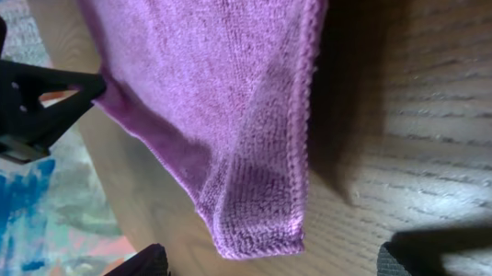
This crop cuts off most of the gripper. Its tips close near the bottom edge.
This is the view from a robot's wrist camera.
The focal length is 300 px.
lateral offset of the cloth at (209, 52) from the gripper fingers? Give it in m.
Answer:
Estimate: 0.026 metres to the left.
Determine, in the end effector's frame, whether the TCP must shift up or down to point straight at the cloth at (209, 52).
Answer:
The gripper should go up.
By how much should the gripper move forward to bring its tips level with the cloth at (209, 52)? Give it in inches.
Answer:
About 2.5 inches, forward only.
